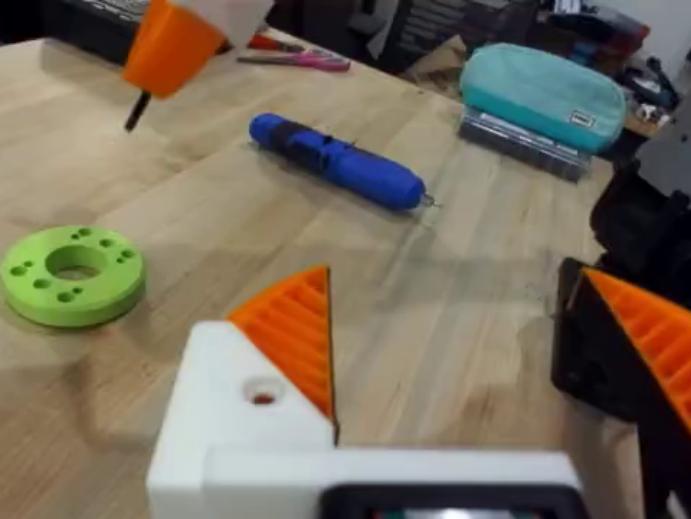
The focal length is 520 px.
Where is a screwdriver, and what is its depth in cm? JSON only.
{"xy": [350, 166], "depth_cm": 54.7}
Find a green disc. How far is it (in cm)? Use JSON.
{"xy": [71, 271], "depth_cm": 37.6}
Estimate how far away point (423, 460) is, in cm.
8.6
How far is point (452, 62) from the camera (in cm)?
142.2
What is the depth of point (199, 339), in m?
0.120
